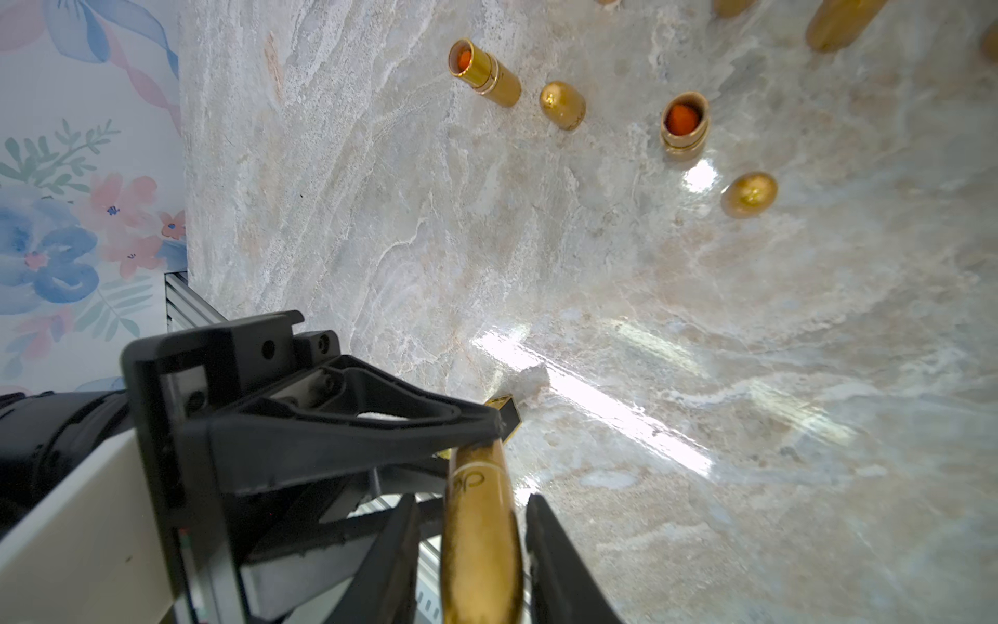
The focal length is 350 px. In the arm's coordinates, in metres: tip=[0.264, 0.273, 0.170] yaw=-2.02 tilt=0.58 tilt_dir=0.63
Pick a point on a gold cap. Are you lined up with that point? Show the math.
Gold cap: at (563, 102)
Where the gripper would land: (602, 350)
Offset right in the image ~ -0.023 m
Offset up in the image ~ 0.135 m
Image right, in the arm's axes = (cos(yaw), sin(yaw)) = (cos(-2.02), sin(-2.02)) = (-0.434, -0.901)
Image up, in the arm's axes = (-sin(yaw), cos(yaw)) = (0.901, -0.434)
Move = offset right * image right + offset up * image up = -0.023 * (-0.434, -0.901) + 0.135 * (0.901, -0.434) = (0.132, -0.038) m
Goal = tip + move = (0.264, 0.273) + (0.132, -0.038) = (0.396, 0.235) m
Length of the move = sqrt(0.132**2 + (-0.038)**2) = 0.137 m
Lined up (within 0.02 m)? 0.137 >= 0.02, so no
